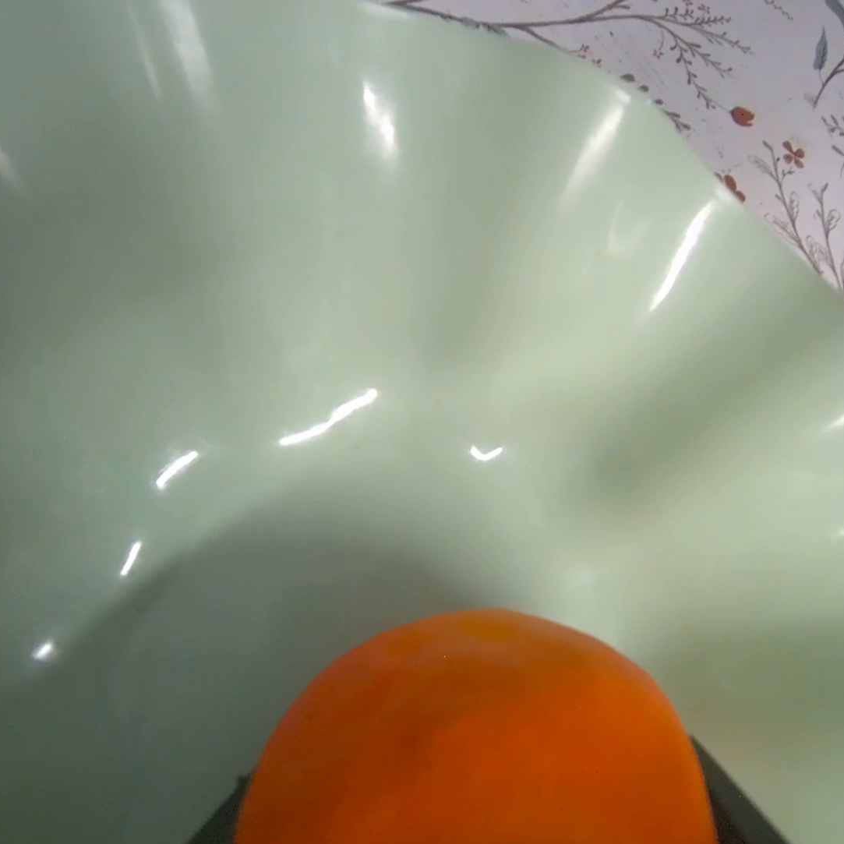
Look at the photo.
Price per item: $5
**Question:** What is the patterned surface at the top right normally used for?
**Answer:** Covering a table

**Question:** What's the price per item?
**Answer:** The price is $5 per item.

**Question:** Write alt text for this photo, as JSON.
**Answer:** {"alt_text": "Close-up of a smooth, rounded orange object in front of a shiny pale green wavy-edged bowl, with a floral-patterned surface behind."}

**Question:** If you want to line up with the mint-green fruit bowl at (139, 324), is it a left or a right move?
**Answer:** Left

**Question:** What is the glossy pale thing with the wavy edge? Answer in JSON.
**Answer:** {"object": "bowl"}

